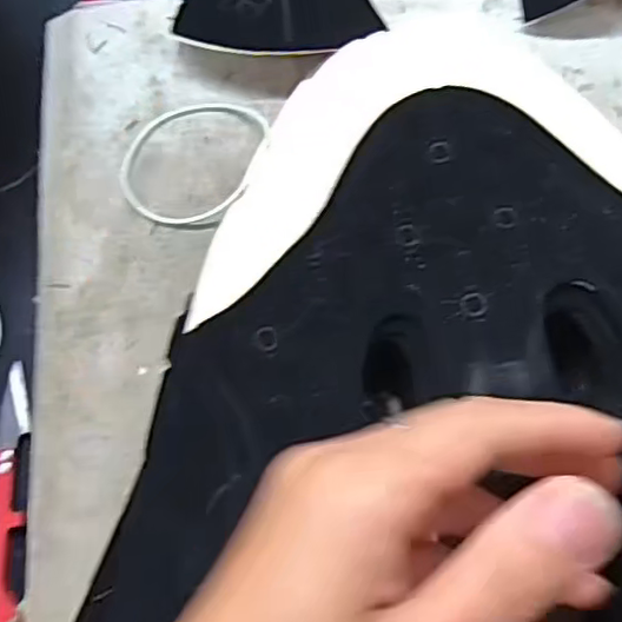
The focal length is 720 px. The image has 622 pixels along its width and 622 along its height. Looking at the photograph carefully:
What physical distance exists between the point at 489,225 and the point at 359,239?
47 millimetres

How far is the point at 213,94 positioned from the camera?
12.86 inches

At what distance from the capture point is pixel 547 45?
321 millimetres

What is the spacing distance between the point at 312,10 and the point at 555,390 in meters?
0.207

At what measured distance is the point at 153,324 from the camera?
30.2 centimetres

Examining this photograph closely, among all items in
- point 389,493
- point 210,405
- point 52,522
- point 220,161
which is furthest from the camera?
point 220,161

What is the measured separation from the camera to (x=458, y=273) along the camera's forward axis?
0.248 metres

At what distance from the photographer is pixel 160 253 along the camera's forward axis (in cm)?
30.8

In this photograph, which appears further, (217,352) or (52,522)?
(52,522)

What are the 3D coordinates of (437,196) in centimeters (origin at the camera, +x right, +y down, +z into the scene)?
(4.7, -4.3, 26.1)

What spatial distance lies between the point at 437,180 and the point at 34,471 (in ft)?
0.624

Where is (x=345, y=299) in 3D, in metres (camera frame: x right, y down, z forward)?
(0.012, -0.004, 0.252)

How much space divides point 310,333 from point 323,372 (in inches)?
0.57

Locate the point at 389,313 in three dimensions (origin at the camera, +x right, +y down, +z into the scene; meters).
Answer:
(0.027, 0.001, 0.248)

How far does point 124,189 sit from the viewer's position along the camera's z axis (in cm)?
31.5

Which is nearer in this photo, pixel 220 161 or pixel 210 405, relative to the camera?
pixel 210 405

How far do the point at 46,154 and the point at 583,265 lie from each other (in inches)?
9.21

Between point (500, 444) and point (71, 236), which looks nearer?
point (500, 444)

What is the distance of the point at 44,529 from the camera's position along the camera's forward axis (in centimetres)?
28.4

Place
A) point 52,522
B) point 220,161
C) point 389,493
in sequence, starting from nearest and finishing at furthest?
point 389,493, point 52,522, point 220,161

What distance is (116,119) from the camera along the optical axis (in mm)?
325

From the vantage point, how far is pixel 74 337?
0.988 feet

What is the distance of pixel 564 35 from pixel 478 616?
27.4 centimetres
